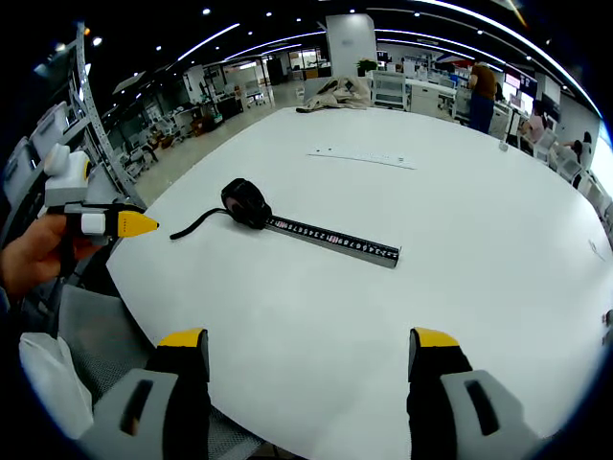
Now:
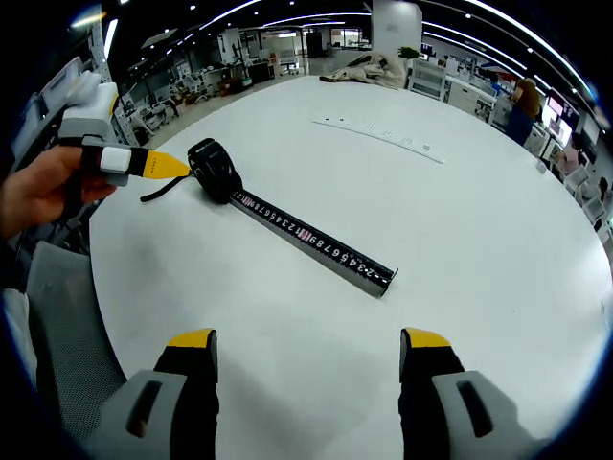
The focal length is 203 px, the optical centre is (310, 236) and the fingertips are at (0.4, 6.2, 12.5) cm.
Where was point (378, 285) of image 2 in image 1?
[391, 259]
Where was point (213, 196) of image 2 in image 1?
[249, 225]
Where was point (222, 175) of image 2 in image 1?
[258, 207]
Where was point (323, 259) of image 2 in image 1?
[349, 252]
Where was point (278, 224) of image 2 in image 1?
[311, 236]
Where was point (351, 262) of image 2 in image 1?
[370, 249]
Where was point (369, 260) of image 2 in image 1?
[381, 245]
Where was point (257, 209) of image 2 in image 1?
[291, 228]
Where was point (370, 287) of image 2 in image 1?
[385, 262]
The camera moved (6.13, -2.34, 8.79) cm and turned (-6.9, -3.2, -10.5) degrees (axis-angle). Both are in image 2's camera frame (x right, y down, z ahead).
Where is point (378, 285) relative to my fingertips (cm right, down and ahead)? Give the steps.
Same point in image 1: (391, 259)
Lens distortion: small
Corrected for the turn = (391, 259) rotated by (6.9, 3.2, 10.5) degrees = (400, 250)
Shift in y = 250 - 285 = -35 px
Pixels from centre = 250 - 236 = 14 px
Depth = (focal length * move down - pixels from centre * move ahead) / shift = (203 * (-2.34) - 14 * 8.79) / (-35) = (-475.02 - 123.06) / (-35) = -598.08 / (-35) = 17.1 cm
Right of the camera ≈ 6.1 cm
Down from the camera ≈ 4.4 cm
From the fingertips = (right, down, depth) - fingertips = (6.1, 4.4, 17.1) - (0.4, 6.2, 12.5) = (5.7, -1.8, 4.6) cm
Would the fingertips close on that exact spot? no
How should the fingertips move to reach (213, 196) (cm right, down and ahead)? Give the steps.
Same point in image 1: (249, 225)
Lens distortion: too large to triangulate
Depth ≈ 27.9 cm
Right of the camera ≈ -14.7 cm
Down from the camera ≈ -6.0 cm
From the fingertips = (right, down, depth) - fingertips = (-14.7, -6.0, 27.9) - (0.4, 6.2, 12.5) = (-15.1, -12.2, 15.4) cm
Would the fingertips close on that exact spot? no
